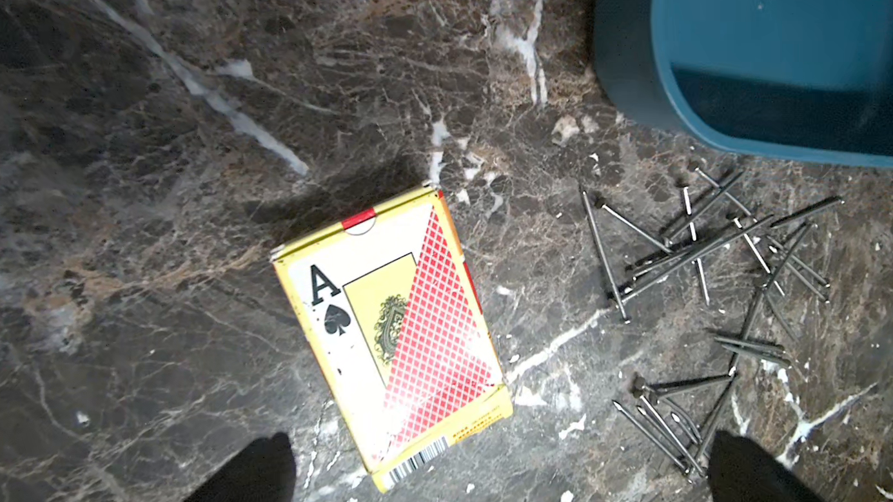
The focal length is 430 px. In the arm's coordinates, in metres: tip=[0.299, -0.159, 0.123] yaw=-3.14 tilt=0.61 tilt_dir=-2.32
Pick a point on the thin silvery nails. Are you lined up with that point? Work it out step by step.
Thin silvery nails: at (699, 263)
Going straight down, the gripper lands at: (408, 335)
Offset right in the picture ≈ 0.183 m
Offset up in the picture ≈ 0.013 m
Picture right, in the arm's axes = (cos(yaw), sin(yaw)) = (cos(-3.14), sin(-3.14)) = (-1.000, -0.002)
Picture up, in the arm's axes = (-sin(yaw), cos(yaw)) = (0.002, -1.000)
Move = offset right × picture right + offset up × picture up = 0.183 × (-1.000, -0.002) + 0.013 × (0.002, -1.000) = (-0.183, -0.013) m
Target = tip + move = (0.299, -0.159) + (-0.183, -0.013) = (0.116, -0.172) m
Length of the move = √((-0.183)² + (-0.013)²) = 0.183 m
Lined up (within 0.02 m)? 0.183 ≥ 0.02, so no
